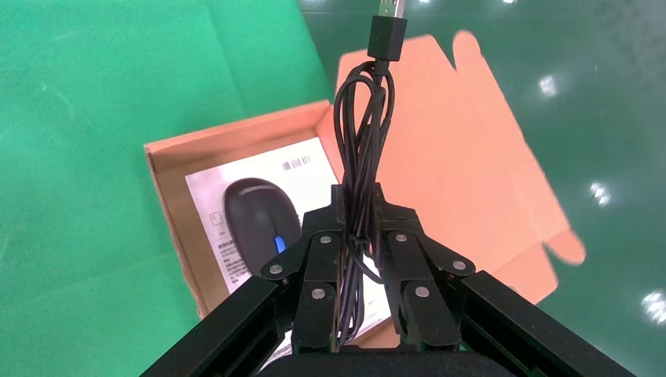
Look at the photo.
- the point at x=627, y=96 camera depth: 63 centimetres
- line length the point at x=28, y=52 to the point at x=627, y=96: 89 centimetres
- measured depth of the point at x=316, y=22: 47 centimetres
- depth offset the point at x=1, y=237 relative to the point at x=261, y=281: 18 centimetres
